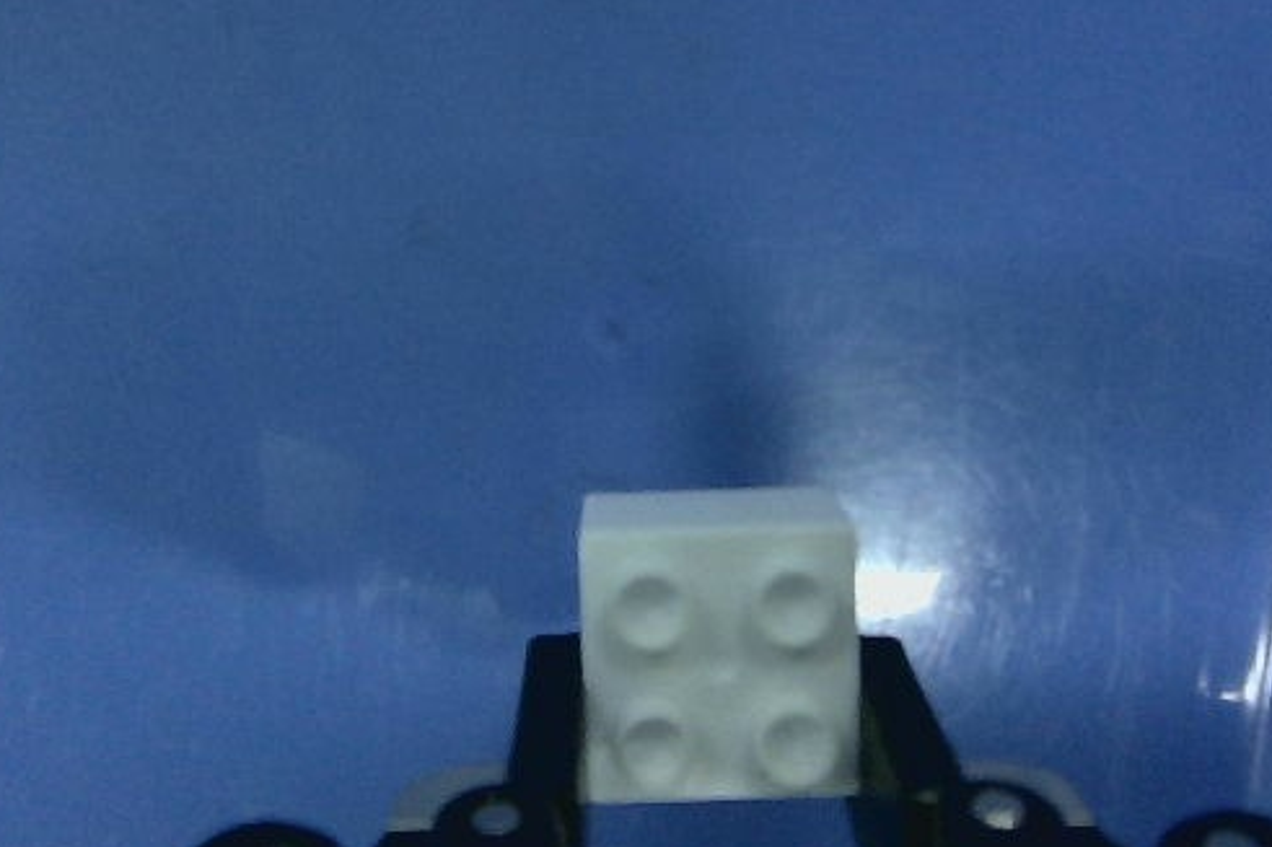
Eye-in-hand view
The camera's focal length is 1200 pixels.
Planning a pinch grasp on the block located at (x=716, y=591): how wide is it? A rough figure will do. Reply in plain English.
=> 3 cm
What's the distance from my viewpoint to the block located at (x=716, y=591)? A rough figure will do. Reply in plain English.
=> It's 13 cm away.
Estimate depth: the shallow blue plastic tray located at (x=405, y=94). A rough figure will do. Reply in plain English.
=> The camera is 17 cm from the shallow blue plastic tray located at (x=405, y=94).
